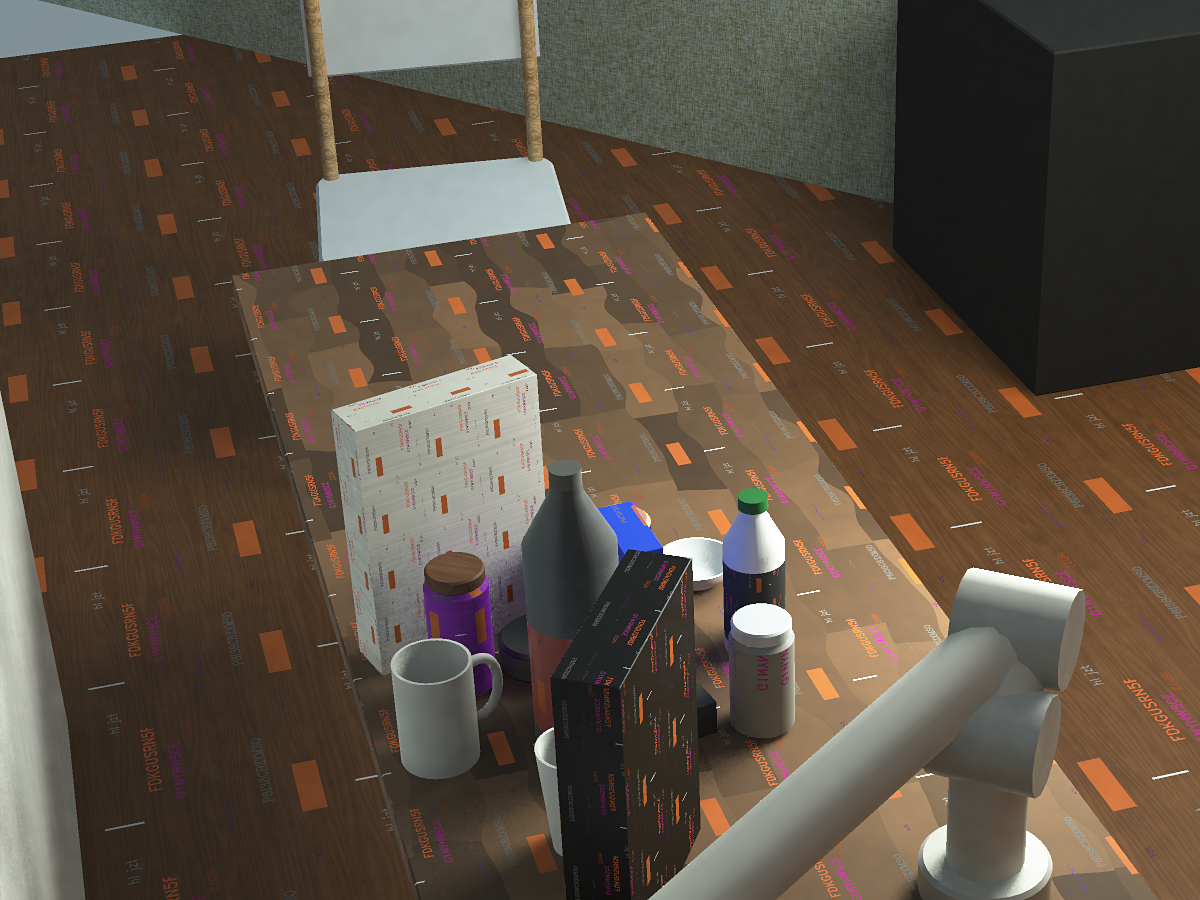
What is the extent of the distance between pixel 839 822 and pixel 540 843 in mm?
357

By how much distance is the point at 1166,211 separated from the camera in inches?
160.09

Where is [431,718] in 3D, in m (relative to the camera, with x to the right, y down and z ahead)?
(-0.157, 0.251, 2.066)

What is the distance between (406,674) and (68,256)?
3.099 meters

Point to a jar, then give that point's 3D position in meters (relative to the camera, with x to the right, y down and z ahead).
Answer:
(762, 671), at (0.153, 0.209, 2.086)

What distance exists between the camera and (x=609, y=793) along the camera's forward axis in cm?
177.1

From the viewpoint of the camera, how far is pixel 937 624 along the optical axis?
7.507 ft

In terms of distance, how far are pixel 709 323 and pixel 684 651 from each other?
3.589 feet

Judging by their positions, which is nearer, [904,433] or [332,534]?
[332,534]

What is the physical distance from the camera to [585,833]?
70.88 inches

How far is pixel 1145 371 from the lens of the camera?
4.224m

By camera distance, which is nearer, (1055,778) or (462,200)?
(1055,778)

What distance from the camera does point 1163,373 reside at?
4.241 metres

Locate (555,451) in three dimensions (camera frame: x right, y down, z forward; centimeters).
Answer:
(-5.3, 0.2, 264.4)

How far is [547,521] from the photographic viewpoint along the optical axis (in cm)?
198.8

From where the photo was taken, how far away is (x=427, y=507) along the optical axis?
7.204 ft

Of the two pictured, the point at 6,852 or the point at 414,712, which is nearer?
the point at 6,852

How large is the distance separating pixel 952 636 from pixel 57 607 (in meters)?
2.218
